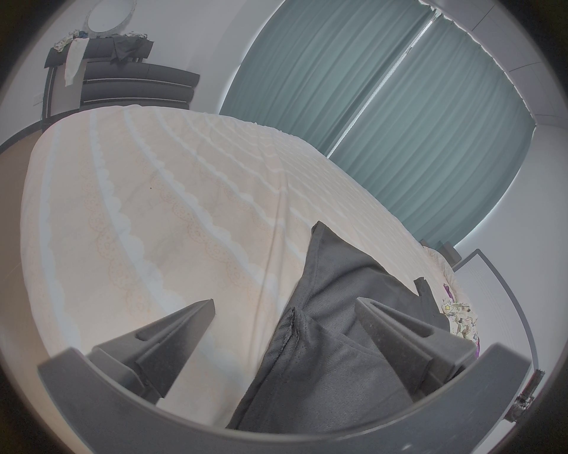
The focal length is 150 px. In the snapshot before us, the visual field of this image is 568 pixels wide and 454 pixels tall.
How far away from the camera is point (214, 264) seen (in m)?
0.126

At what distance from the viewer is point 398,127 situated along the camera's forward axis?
3.465 ft

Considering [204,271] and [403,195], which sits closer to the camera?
[204,271]

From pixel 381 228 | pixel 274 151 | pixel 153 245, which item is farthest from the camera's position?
pixel 381 228

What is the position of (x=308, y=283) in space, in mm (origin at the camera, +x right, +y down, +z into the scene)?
(26, 61, 160)

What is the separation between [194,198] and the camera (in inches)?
6.40

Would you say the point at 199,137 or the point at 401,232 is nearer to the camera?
the point at 199,137

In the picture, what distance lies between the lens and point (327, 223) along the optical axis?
0.303 m

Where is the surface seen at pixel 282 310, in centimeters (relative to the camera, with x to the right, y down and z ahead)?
(-0.1, 7.7, 13.1)

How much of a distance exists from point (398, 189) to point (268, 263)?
66.04 inches

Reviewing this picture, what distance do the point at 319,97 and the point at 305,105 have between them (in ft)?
0.546

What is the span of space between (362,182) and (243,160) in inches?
57.26

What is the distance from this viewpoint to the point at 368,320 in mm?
74

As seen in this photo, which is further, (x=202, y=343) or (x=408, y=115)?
(x=408, y=115)

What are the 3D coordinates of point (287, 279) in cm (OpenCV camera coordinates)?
(0.4, 5.6, 16.0)

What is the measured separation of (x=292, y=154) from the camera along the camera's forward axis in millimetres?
575

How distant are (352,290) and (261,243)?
138 mm

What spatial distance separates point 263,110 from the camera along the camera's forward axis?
148.2 centimetres

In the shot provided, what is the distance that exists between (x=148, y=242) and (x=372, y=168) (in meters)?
1.676

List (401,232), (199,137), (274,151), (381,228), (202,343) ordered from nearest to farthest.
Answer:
(202,343)
(199,137)
(274,151)
(381,228)
(401,232)

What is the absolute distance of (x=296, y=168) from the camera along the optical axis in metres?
0.457

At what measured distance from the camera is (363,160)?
4.373 feet

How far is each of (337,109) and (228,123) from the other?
51.60 inches
